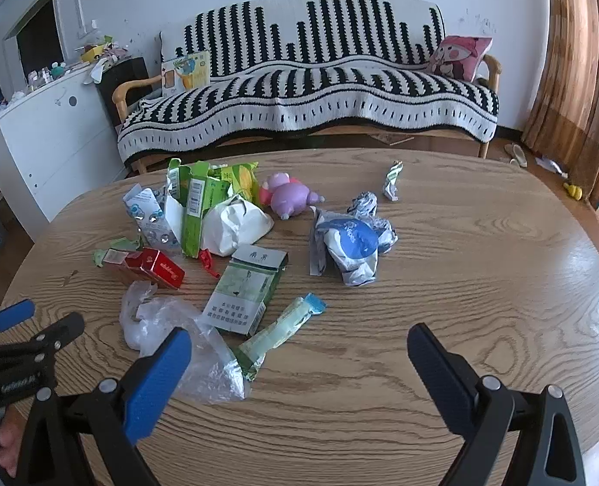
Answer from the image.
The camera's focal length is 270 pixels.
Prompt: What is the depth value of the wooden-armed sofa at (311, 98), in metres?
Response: It's 0.831 m away.

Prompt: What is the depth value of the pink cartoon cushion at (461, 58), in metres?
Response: It's 0.764 m away.

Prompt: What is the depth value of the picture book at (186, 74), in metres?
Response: It's 1.128 m away.

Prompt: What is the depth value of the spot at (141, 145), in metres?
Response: It's 0.929 m away.

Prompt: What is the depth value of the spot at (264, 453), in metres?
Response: It's 0.154 m away.

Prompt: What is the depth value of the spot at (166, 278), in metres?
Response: It's 0.251 m away.

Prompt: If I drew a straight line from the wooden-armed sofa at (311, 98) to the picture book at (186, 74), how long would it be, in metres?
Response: roughly 0.827 m

